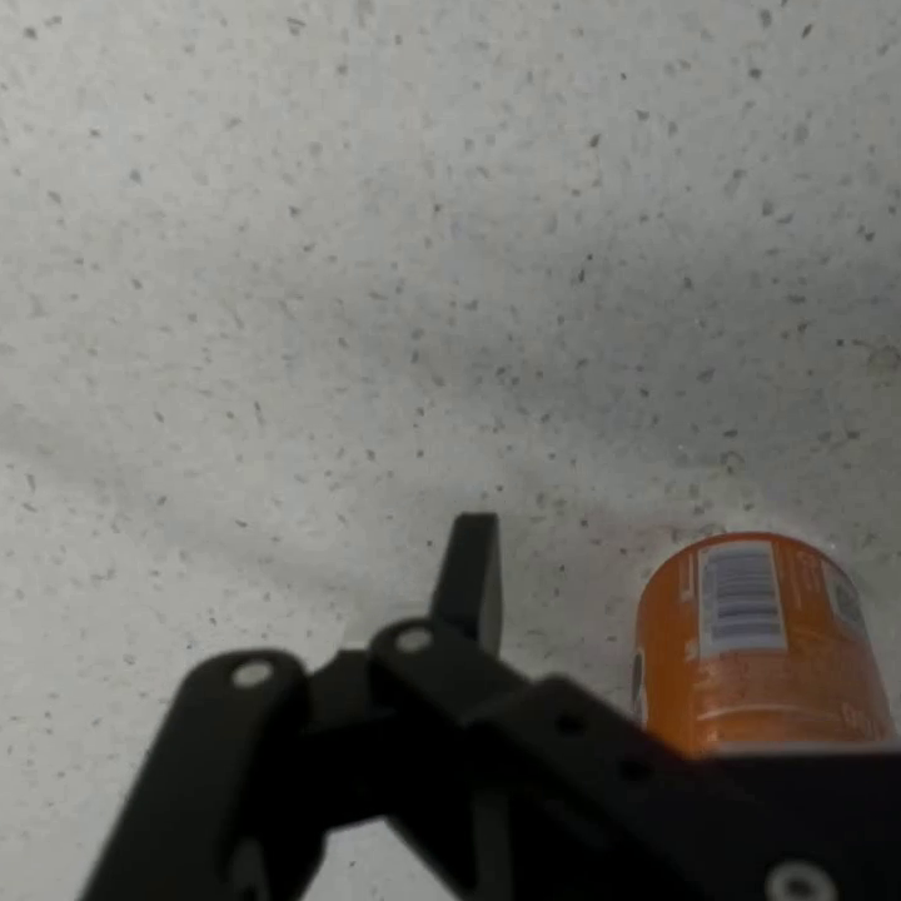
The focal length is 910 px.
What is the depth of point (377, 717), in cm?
10.9
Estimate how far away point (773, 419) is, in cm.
21.4
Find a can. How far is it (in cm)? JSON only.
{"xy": [756, 677], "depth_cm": 18.1}
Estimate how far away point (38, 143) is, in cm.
20.2
